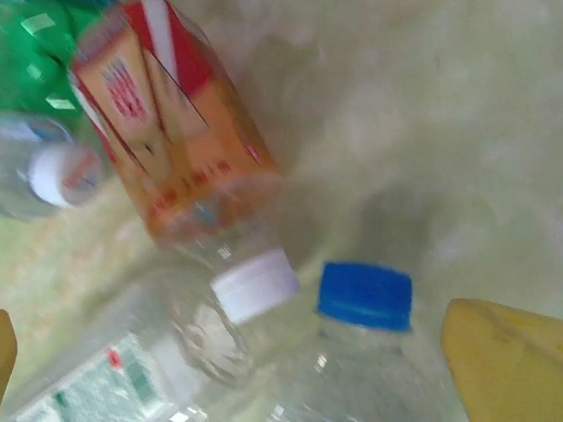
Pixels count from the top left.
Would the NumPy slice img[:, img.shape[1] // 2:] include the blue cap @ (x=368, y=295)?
Yes.
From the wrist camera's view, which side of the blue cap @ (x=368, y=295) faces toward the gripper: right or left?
Left.
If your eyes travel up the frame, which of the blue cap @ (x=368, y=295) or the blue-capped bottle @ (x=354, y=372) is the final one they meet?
The blue cap.
